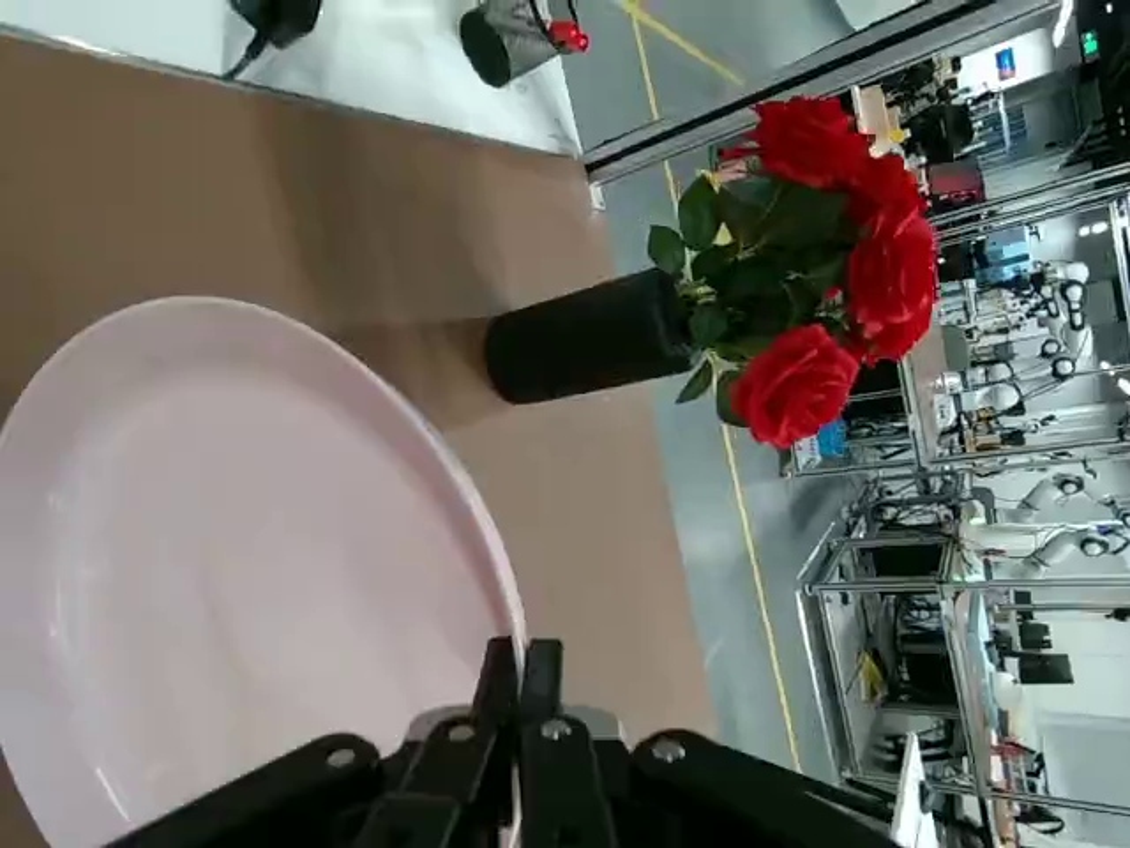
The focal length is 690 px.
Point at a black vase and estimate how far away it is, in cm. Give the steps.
Location: (610, 334)
Edges: (574, 294), (598, 390)
Size in the image = √((598 − 574)² + (390 − 294)²) = 99 px
Actual size ≈ 8.9 cm
Depth = focal length × actual size ÷ size in the image = 690 × 8.9 ÷ 99 = 62.0 cm
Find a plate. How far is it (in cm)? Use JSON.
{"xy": [253, 560], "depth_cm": 18.5}
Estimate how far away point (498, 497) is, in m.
0.654
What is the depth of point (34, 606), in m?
0.185
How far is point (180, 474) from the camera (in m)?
0.182
